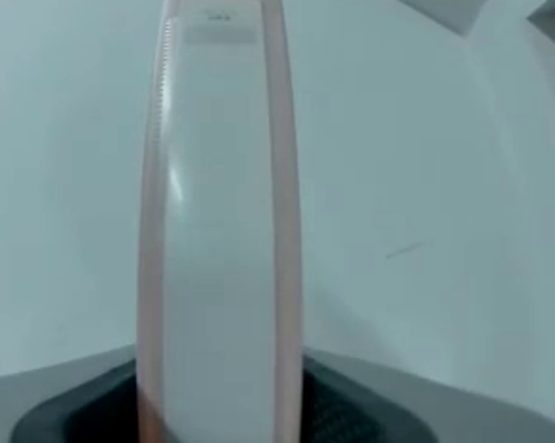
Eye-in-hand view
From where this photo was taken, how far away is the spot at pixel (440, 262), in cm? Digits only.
53.8
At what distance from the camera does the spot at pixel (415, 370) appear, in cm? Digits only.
51.8
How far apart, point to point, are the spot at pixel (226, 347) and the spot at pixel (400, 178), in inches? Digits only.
21.4
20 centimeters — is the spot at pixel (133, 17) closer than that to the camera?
Nope.
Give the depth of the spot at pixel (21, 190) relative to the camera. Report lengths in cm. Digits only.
44.5
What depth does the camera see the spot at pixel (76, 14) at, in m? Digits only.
0.479
